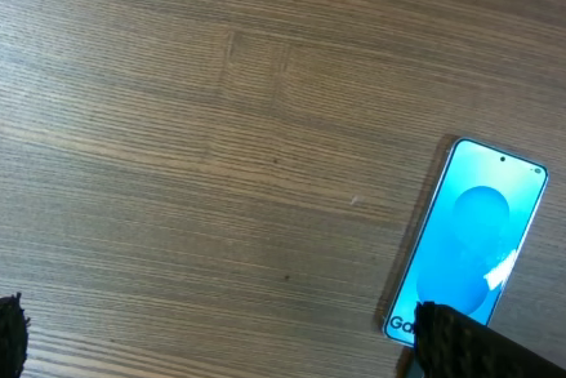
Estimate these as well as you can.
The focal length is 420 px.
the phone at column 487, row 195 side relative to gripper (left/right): right
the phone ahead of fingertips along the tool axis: 0.176m
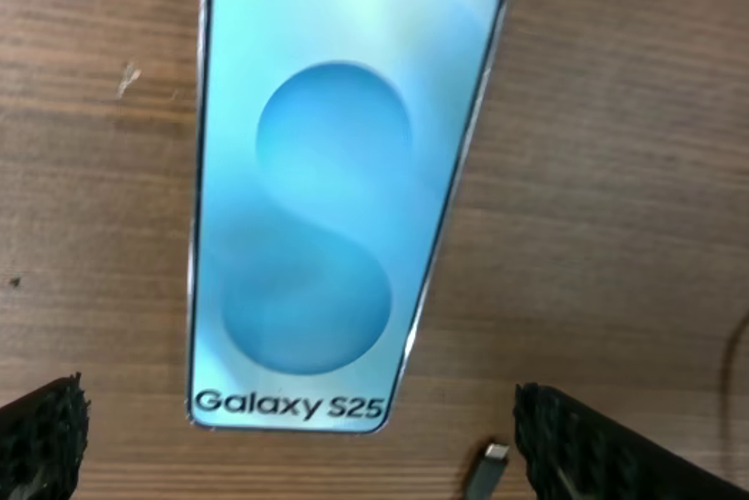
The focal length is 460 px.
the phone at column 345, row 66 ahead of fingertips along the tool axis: 0.050m
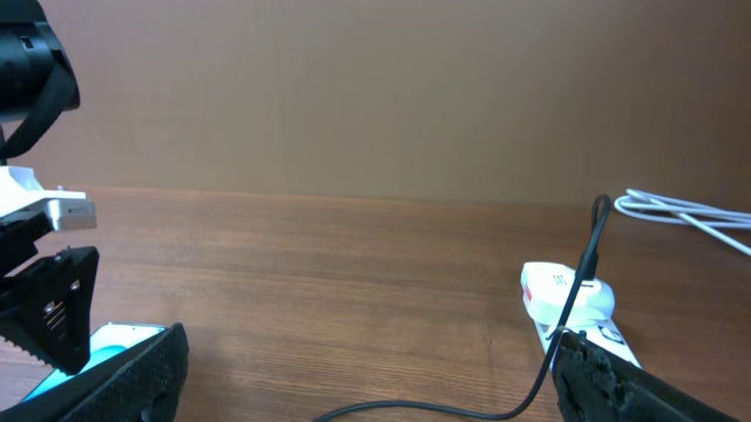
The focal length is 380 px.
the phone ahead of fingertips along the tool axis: 0.188m
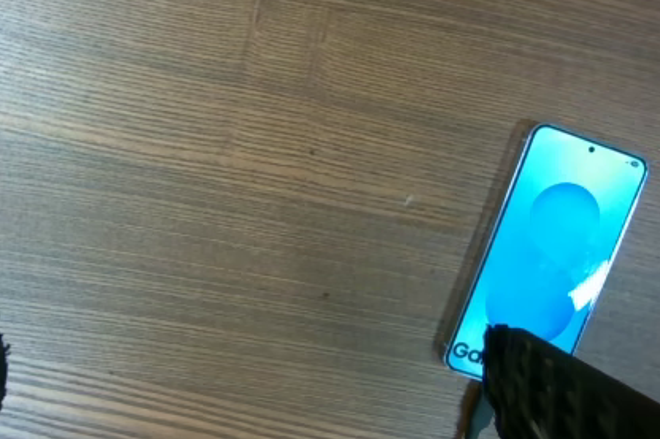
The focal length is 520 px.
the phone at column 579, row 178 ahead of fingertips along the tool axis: 0.178m
